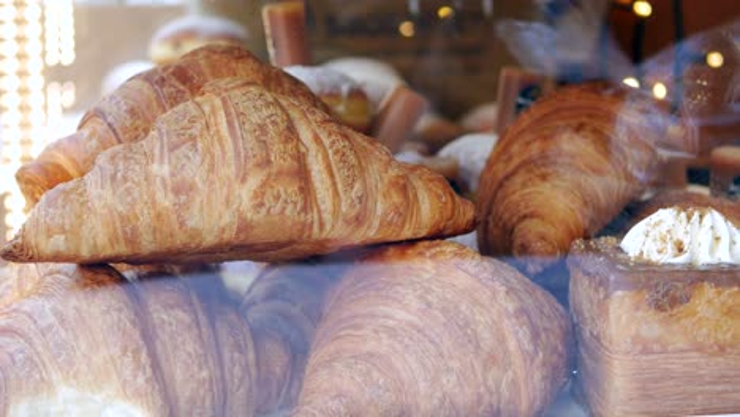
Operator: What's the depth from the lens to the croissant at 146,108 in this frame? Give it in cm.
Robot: 54.8cm
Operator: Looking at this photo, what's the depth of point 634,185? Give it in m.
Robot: 0.597m
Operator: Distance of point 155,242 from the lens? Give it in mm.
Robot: 480mm
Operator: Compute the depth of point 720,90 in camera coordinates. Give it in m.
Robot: 0.558m
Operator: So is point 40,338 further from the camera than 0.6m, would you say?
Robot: no
